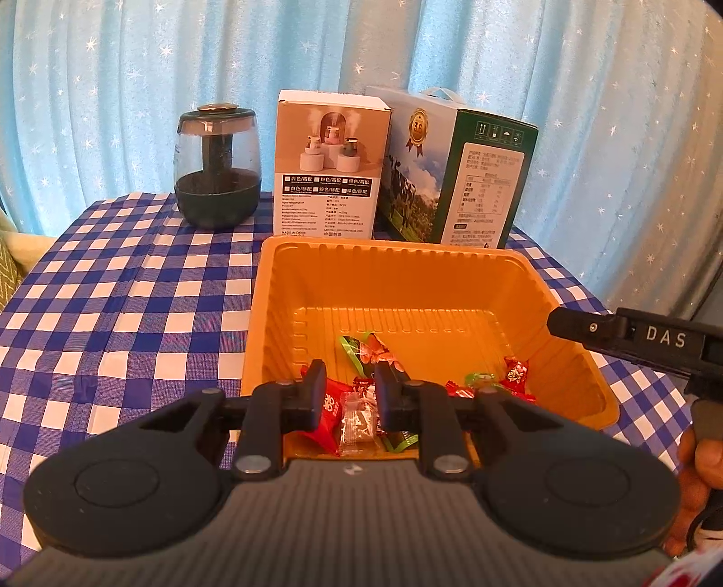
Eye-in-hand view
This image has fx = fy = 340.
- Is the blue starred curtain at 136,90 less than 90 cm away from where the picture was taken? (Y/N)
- Y
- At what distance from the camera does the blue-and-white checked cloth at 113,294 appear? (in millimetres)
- 307 mm, roughly.
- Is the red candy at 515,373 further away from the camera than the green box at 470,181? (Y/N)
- N
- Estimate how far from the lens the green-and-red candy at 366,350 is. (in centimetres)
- Approximately 27.4 cm.
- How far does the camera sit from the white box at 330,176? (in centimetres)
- 40.0 cm or so.
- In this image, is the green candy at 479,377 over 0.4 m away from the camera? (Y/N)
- N
